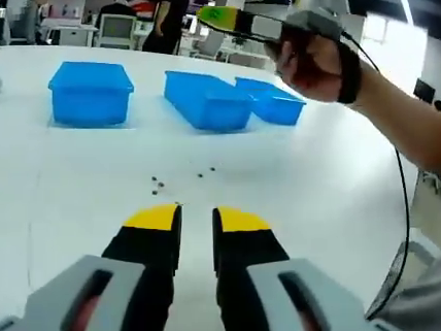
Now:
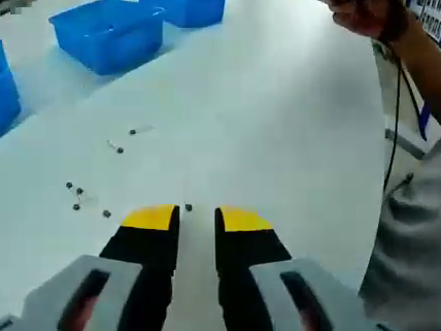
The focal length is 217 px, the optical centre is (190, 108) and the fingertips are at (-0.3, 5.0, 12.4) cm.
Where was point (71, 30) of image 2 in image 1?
[179, 87]
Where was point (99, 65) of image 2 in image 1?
[196, 119]
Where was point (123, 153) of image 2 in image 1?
[202, 178]
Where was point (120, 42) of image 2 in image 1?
[215, 110]
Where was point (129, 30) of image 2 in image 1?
[225, 104]
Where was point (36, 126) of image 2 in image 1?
[135, 136]
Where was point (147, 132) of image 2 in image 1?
[223, 174]
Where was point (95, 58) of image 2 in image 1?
[194, 113]
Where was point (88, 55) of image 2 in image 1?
[189, 108]
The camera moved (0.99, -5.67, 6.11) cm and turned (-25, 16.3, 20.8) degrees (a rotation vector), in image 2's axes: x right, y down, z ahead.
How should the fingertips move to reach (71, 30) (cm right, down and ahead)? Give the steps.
Same point in image 1: (179, 87)
Lens distortion: too large to triangulate
Estimated depth ≈ 23.4 cm
Right of the camera ≈ -15.2 cm
Down from the camera ≈ -10.0 cm
From the fingertips = (right, down, depth) - fingertips = (-15.2, -10.0, 23.4) - (-0.3, 5.0, 12.4) = (-14.9, -15.0, 11.0) cm
Is that point where the fingertips would close? no
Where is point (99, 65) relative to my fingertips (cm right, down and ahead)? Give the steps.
Same point in image 1: (196, 119)
Lens distortion: too large to triangulate
Estimated depth ≈ 23.7 cm
Right of the camera ≈ -10.8 cm
Down from the camera ≈ -5.1 cm
From the fingertips = (right, down, depth) - fingertips = (-10.8, -5.1, 23.7) - (-0.3, 5.0, 12.4) = (-10.5, -10.1, 11.3) cm
Is that point where the fingertips would close? no
